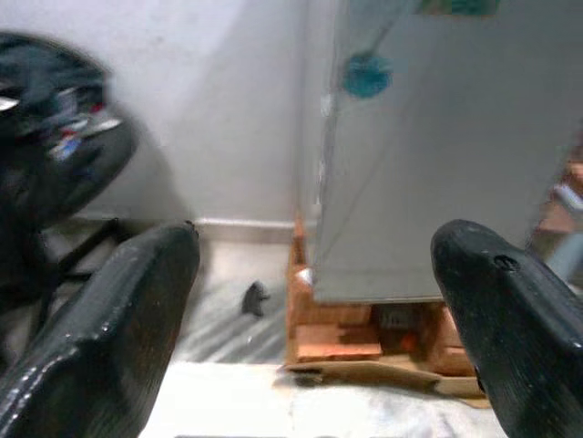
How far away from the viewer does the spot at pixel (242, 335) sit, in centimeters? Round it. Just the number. 98
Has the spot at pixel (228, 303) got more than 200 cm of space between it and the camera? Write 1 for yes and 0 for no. 0
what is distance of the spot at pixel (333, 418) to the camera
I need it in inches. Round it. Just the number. 32
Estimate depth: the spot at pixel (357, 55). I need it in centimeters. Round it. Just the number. 52
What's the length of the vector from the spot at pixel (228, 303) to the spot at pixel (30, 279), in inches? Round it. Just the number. 19
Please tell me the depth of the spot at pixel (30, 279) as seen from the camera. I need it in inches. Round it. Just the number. 32
